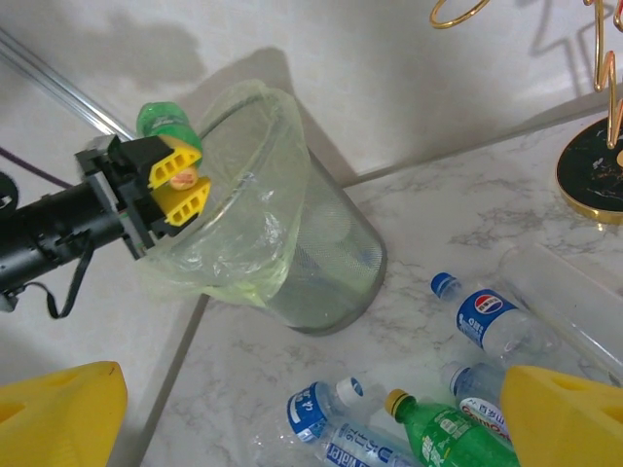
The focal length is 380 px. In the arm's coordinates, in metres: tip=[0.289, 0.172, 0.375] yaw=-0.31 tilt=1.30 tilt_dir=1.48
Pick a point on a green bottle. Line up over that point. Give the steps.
Green bottle: pixel (444, 437)
Going straight down, the gripper lands: below the picture
Error right in the picture: about -0.079 m
Error up in the picture: about 0.077 m
Picture right, in the arm's axes = (cos(yaw), sin(yaw)) = (cos(-0.31), sin(-0.31)) = (0.952, -0.305)
Picture up, in the arm's axes = (-sin(yaw), cos(yaw)) = (0.305, 0.952)
Move = error right * picture right + error up * picture up = -0.079 * (0.952, -0.305) + 0.077 * (0.305, 0.952) = (-0.052, 0.097) m
Goal = tip + move = (0.289, 0.172) + (-0.052, 0.097) = (0.237, 0.269) m
Length of the move = sqrt((-0.052)^2 + 0.097^2) = 0.110 m
Lined up before moving (within 0.02 m)? 0.110 >= 0.02, so no
